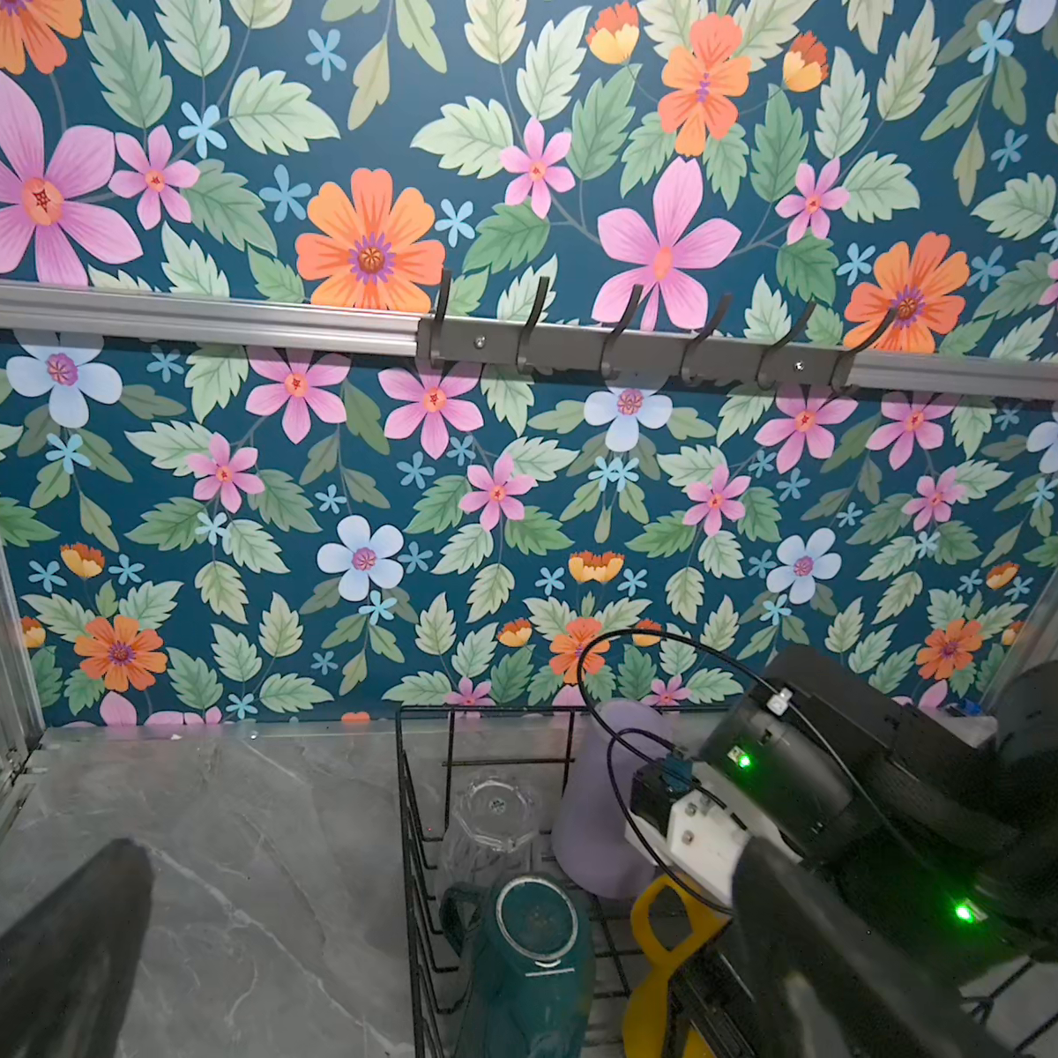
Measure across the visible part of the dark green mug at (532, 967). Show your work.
True size ≈ 7.1 cm
Edges: (466, 973), (592, 962)
Size in the image = √((592 − 466)² + (973 − 962)²) = 126 px
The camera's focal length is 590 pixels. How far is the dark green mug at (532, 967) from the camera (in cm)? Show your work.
Depth = focal length × true size ÷ size in the image = 590 × 7.1 ÷ 126 = 33.2 cm
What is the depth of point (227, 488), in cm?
54.8
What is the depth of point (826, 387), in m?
0.590
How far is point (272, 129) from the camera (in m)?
0.433
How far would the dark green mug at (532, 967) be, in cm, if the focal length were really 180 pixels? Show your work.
Depth = focal length × true size ÷ size in the image = 180 × 7.1 ÷ 126 = 10.1 cm
